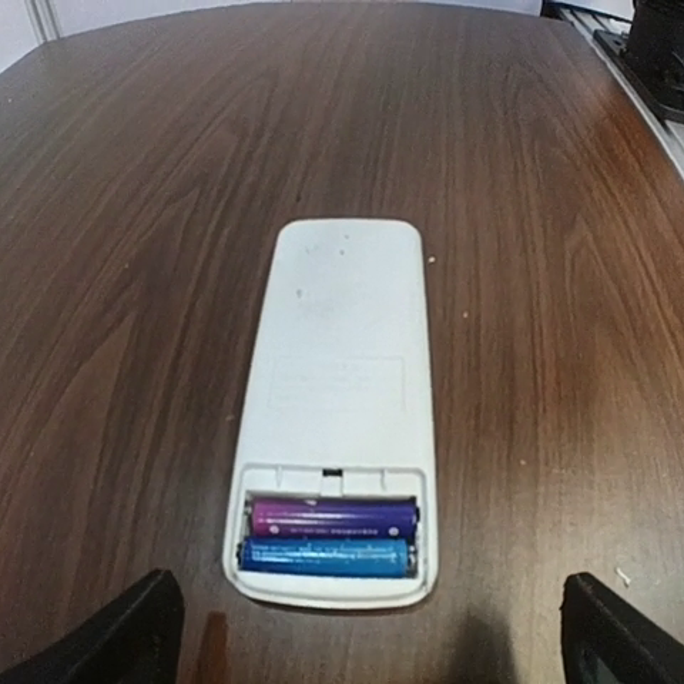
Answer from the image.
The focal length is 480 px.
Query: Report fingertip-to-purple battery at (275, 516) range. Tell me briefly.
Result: About 0.04 meters from the purple battery at (275, 516).
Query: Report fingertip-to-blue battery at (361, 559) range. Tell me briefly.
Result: Around 0.02 meters, I'd say.
